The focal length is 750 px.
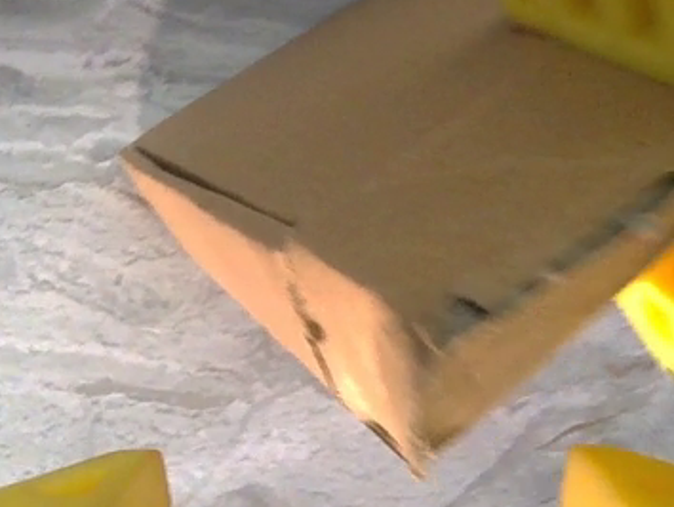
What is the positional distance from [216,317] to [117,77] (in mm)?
78

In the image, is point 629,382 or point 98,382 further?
point 629,382

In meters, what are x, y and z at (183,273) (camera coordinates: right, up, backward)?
(-0.046, -0.006, -0.228)

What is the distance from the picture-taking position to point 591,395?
0.283 meters

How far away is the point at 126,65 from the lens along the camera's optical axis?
0.217m

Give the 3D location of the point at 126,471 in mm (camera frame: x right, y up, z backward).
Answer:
(-23, -24, -84)

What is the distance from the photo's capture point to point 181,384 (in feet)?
0.759

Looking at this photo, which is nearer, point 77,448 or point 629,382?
point 77,448

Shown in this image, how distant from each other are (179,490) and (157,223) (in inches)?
3.25

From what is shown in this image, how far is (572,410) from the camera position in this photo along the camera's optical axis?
11.05 inches

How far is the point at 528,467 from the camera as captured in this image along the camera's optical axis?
277 mm

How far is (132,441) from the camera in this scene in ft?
0.749

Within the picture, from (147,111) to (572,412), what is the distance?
18.6cm

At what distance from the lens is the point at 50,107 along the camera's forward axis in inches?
8.31

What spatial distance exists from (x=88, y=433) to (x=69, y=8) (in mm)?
123

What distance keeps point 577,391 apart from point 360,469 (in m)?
0.089

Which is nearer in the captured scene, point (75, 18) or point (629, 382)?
point (75, 18)

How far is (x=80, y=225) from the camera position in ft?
0.713

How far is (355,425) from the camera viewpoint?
0.252 m

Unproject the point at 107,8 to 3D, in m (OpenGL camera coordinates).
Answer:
(-0.066, 0.071, -0.213)

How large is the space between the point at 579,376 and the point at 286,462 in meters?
0.115
